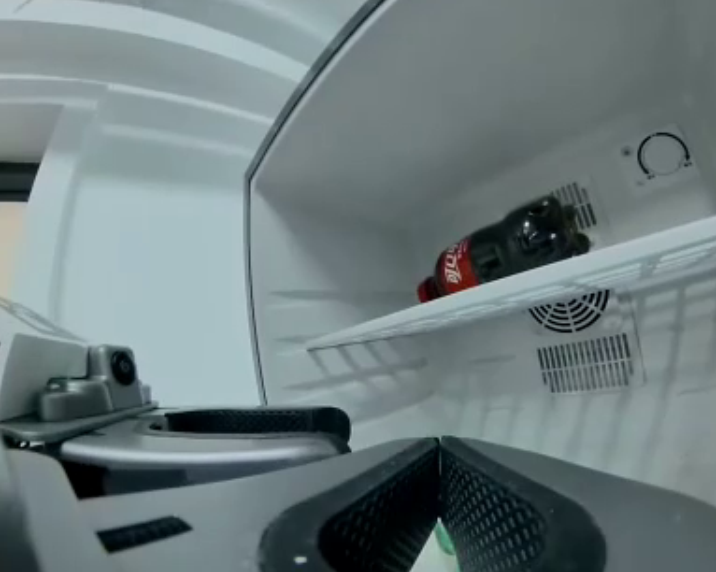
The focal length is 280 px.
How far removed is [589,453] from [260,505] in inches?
11.52

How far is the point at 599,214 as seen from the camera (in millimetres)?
188

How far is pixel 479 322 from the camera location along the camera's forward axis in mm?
292

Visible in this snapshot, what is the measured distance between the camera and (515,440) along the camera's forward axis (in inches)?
9.79

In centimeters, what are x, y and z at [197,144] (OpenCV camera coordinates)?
(-44.3, -36.9, 71.2)

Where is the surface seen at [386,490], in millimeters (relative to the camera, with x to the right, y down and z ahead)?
(5, 57, 68)

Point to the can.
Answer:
[449, 559]

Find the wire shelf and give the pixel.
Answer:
(685, 253)

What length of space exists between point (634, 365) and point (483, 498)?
21.8 centimetres

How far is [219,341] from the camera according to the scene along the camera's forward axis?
23.30 inches

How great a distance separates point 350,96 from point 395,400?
0.279m

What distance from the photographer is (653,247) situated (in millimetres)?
56

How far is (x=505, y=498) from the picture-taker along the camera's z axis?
0.182 ft

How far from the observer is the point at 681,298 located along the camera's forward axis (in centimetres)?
12.9

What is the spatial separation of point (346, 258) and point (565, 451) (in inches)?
12.03

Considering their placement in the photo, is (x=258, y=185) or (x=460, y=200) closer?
(x=258, y=185)

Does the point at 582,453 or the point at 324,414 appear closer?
the point at 324,414

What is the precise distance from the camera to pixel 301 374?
0.800 ft

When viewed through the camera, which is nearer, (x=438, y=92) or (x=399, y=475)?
(x=399, y=475)
